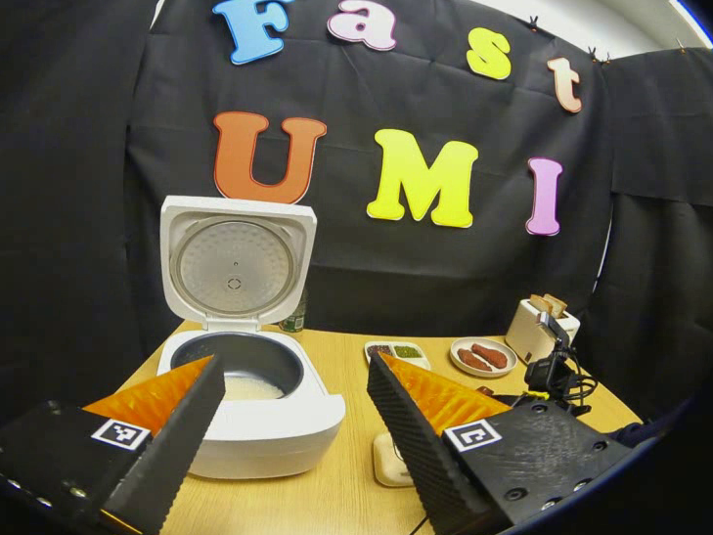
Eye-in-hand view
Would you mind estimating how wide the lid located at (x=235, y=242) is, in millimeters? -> 221 mm.
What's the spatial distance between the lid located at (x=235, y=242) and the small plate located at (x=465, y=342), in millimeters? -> 671 mm.
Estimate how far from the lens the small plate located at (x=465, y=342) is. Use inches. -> 27.8 in.
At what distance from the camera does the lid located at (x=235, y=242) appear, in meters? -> 0.433 m.
